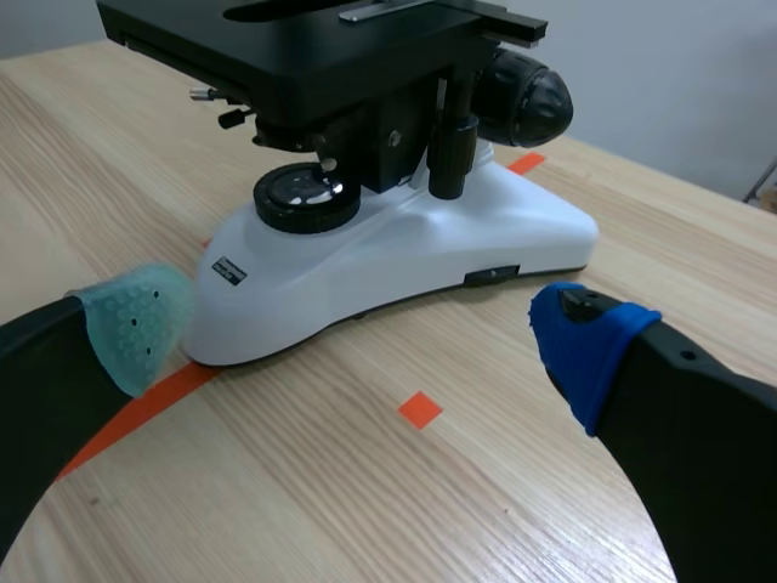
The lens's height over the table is 0.246 m.
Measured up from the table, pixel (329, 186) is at 0.085 m.
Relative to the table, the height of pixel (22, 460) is 0.168 m.
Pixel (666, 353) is 0.185 m above the table.
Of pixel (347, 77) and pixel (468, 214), pixel (468, 214) is lower.
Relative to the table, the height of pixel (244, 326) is 0.039 m.
